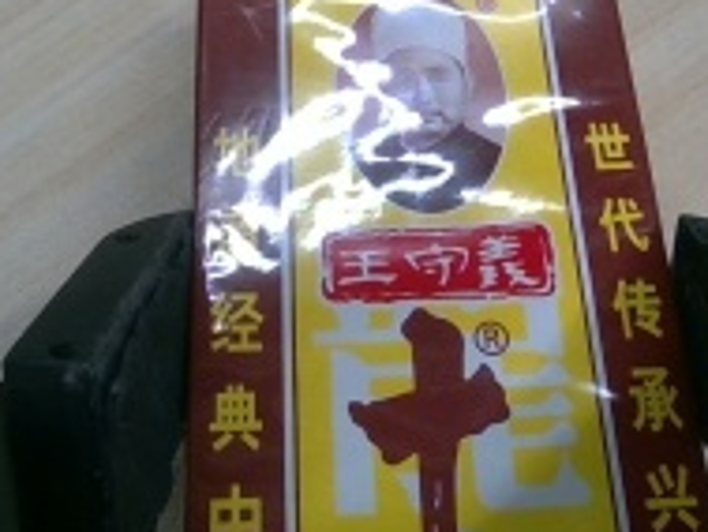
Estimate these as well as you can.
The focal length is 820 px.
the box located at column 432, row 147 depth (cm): 9.0
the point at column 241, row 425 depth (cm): 8.0
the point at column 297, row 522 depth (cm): 7.8
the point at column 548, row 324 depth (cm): 8.5
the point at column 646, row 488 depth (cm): 8.0
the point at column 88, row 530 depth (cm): 6.9
